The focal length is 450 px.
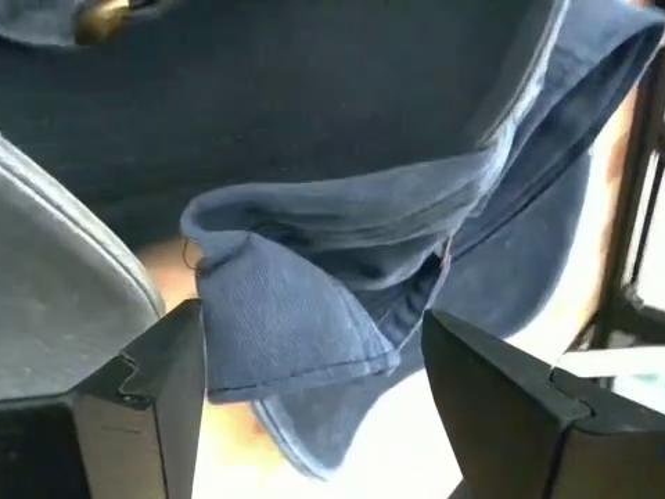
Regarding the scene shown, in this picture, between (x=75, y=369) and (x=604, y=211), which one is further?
(x=604, y=211)

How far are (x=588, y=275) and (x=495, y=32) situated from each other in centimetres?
46.0

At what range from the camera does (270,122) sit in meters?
0.119

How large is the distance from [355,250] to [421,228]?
0.058ft

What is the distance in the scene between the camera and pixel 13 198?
0.074m

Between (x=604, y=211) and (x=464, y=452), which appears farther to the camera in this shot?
(x=604, y=211)

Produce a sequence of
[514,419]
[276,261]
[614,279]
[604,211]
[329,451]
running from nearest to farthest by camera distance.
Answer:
[514,419] → [276,261] → [329,451] → [604,211] → [614,279]

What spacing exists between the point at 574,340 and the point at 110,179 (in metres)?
0.552

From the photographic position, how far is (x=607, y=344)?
0.558 meters

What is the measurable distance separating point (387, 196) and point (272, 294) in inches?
1.32

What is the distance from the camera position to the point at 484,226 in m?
0.242

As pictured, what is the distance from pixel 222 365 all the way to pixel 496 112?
8.4 cm

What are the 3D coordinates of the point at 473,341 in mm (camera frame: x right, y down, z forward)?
(25, 17, 82)

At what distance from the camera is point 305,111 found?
0.115 m

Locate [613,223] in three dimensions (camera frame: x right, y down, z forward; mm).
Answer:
(294, -27, 488)

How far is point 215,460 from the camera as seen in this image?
0.616 ft

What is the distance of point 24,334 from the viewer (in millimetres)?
100

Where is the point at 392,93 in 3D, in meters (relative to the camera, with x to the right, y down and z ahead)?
(0.014, -0.037, 0.109)

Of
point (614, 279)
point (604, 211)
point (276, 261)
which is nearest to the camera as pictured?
point (276, 261)

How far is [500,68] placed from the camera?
0.332 feet

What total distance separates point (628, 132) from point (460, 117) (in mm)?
404

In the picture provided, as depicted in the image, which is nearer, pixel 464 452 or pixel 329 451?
pixel 464 452

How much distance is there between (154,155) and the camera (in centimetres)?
12.1
